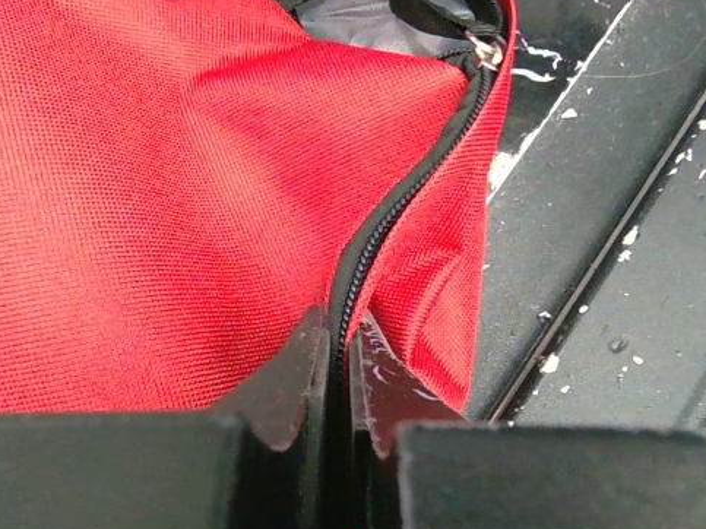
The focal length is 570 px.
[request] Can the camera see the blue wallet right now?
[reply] No
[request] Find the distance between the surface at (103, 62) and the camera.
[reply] 14.4 cm
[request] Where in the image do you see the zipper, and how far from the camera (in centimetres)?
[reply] (402, 202), 12.6 cm
